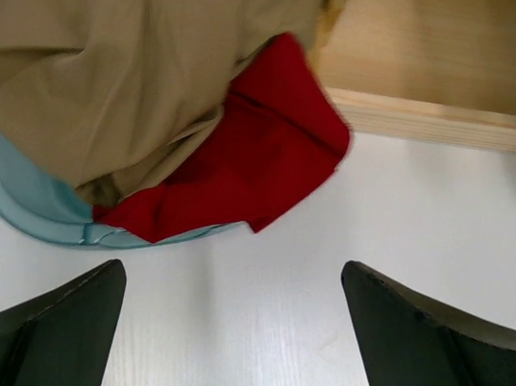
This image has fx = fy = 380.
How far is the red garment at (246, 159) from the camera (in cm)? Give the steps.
Actual span ~ 16.5 cm
Edges: (161, 240), (320, 90)
Span in the image = sqrt((320 - 161)**2 + (240 - 90)**2) = 219 px
Depth = focal length * actual span / span in the image = 380 * 16.5 / 219 = 28.6 cm
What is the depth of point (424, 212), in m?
0.401
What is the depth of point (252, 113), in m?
0.316
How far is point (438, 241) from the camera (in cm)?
39.6
